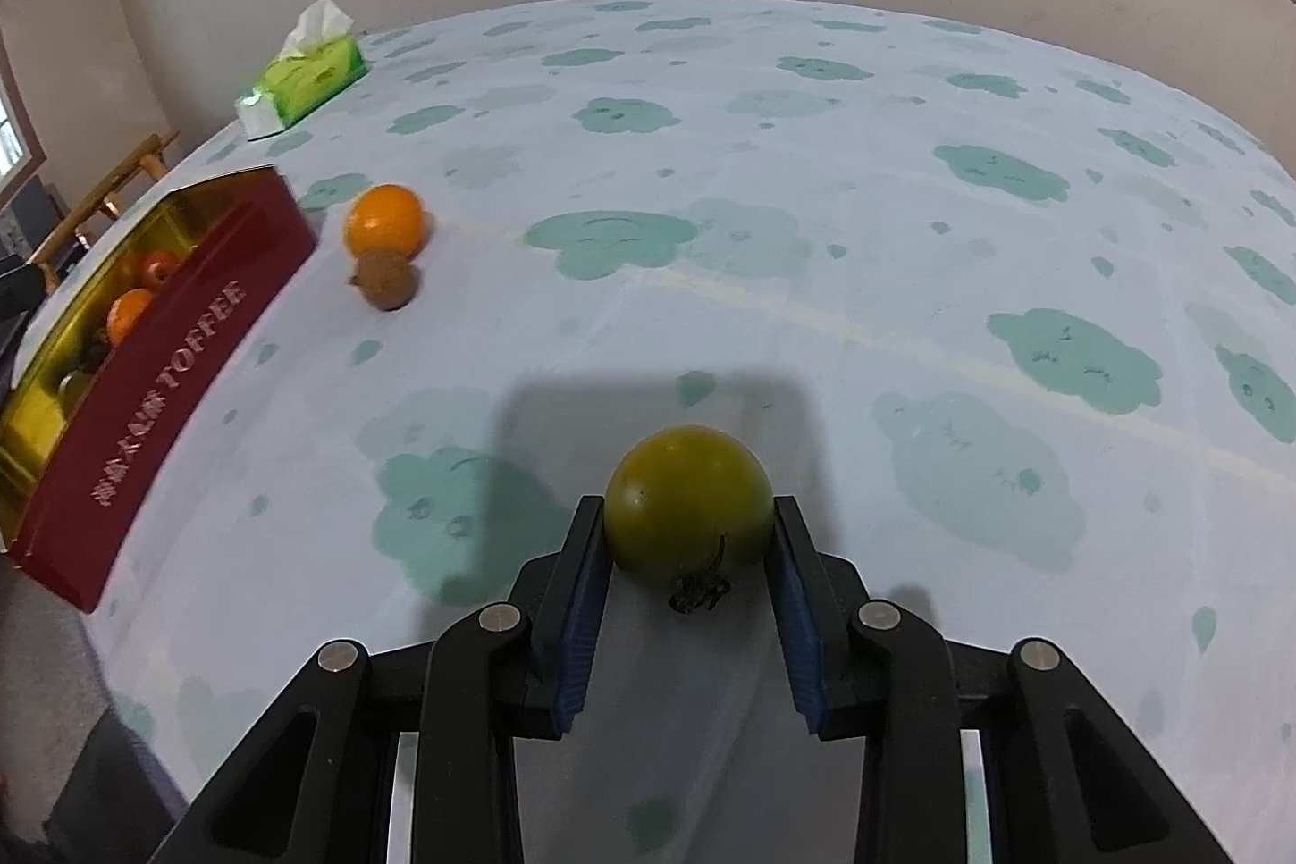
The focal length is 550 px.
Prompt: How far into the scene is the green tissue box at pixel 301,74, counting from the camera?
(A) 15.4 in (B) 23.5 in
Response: (A) 15.4 in

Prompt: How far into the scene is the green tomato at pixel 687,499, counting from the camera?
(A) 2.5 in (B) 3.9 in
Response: (B) 3.9 in

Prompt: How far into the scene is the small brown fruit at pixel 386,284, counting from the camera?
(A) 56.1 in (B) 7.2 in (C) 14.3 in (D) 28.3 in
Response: (B) 7.2 in

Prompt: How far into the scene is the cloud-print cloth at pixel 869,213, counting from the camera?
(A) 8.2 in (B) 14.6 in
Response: (A) 8.2 in

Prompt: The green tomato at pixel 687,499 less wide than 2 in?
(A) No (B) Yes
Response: (B) Yes

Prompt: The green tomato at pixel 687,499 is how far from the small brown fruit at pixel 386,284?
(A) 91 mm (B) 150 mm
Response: (B) 150 mm

